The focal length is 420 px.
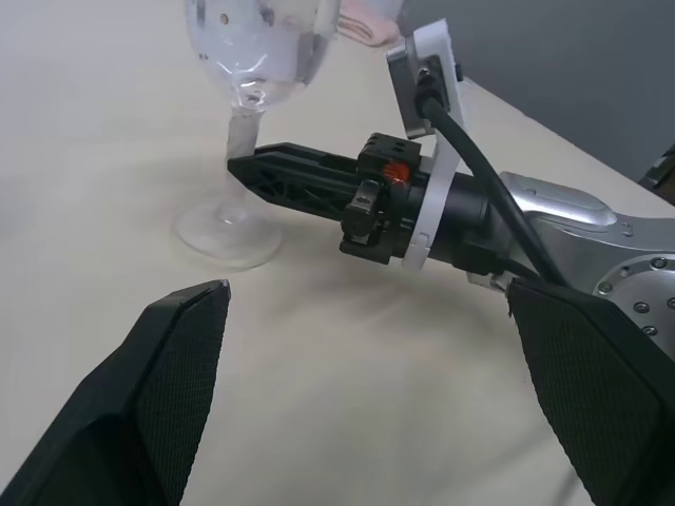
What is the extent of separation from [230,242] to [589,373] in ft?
0.73

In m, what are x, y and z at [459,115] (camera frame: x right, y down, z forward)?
(0.050, -0.059, 0.173)

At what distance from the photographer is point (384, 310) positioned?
25.8 cm

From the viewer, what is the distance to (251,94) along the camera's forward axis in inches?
7.35

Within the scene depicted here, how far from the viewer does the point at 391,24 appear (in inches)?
29.28

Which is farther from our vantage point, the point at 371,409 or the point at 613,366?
the point at 371,409

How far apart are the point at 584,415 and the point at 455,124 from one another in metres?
0.10

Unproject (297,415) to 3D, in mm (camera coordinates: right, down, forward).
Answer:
(-19, 74, 192)

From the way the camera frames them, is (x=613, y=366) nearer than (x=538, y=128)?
Yes

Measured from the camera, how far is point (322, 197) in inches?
8.34

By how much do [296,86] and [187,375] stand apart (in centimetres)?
14.9

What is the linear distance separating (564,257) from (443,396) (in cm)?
9.5

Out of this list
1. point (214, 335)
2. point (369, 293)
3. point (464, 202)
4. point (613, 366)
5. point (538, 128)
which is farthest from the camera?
point (538, 128)

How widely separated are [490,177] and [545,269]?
36 millimetres

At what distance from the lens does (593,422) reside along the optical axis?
0.07m

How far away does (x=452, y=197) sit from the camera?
0.640ft

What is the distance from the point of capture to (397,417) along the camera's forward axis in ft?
0.68

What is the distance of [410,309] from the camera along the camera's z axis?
0.26 metres

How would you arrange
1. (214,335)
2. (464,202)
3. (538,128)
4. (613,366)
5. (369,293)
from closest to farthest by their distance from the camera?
(613,366) < (214,335) < (464,202) < (369,293) < (538,128)

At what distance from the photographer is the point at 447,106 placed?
0.17 meters

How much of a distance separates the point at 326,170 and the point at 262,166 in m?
0.03

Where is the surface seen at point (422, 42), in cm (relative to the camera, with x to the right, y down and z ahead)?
(3.3, -8.4, 16.2)
